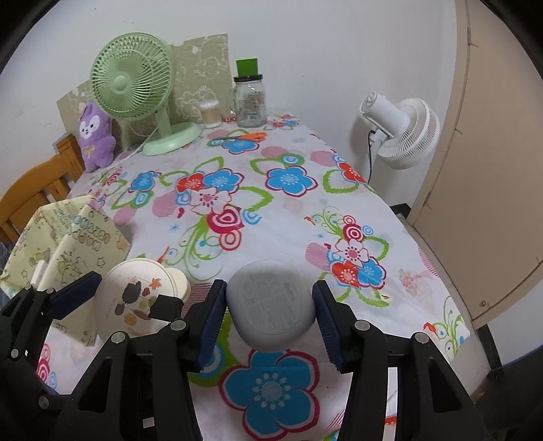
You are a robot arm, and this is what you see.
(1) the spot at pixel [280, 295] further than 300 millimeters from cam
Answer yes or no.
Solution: No
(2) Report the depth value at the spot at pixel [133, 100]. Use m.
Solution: 0.295 meters
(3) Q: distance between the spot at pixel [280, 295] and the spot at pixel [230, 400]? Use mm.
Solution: 119 millimeters
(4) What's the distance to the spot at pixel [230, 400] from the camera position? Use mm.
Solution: 132 millimeters
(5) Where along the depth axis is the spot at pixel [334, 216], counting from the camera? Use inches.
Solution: 10.4 inches
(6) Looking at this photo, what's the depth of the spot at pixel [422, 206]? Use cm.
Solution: 104.8 centimeters
